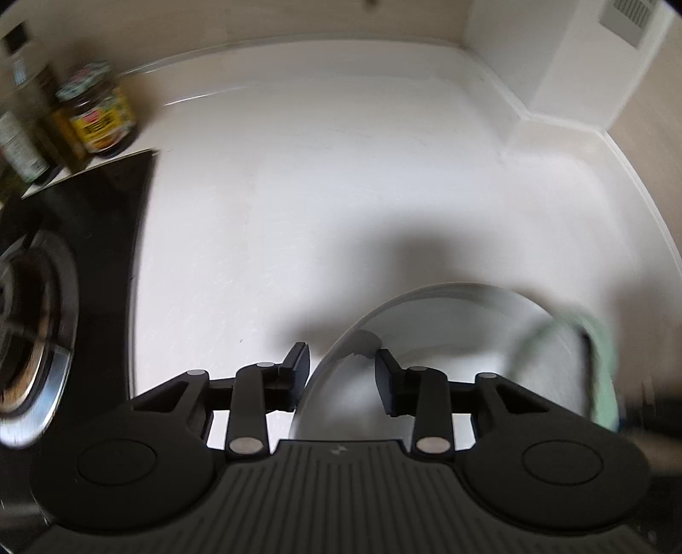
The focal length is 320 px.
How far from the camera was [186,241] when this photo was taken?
0.21 meters

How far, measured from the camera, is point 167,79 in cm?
26.1

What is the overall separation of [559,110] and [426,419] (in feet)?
1.04

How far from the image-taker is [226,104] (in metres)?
0.28

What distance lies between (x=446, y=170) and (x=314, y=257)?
14.3 centimetres

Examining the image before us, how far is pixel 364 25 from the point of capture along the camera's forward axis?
0.27 metres

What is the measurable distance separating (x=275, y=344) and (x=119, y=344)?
4.37 inches

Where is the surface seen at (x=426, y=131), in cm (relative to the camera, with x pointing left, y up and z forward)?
(-8.1, 14.3, 27.9)

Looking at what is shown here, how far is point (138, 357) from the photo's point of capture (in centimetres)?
17.6

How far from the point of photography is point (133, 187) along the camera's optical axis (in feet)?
0.76

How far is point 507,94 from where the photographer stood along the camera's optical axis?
0.26 m

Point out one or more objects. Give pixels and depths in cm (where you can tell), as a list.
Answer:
- black hob [102,239]: 20.7 cm
- white counter [341,171]: 24.9 cm
- green cloth [603,367]
- raised ledge [554,124]: 23.4 cm
- white bowl [448,324]
- gas burner [26,324]

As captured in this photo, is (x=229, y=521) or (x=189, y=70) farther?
(x=189, y=70)

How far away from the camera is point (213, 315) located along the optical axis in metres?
0.19

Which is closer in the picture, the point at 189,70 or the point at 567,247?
the point at 567,247

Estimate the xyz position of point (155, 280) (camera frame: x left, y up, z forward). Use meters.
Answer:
(0.132, -0.001, 0.200)

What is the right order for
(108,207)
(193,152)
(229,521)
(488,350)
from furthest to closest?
(193,152), (108,207), (488,350), (229,521)

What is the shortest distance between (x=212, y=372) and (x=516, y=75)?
1.239 ft
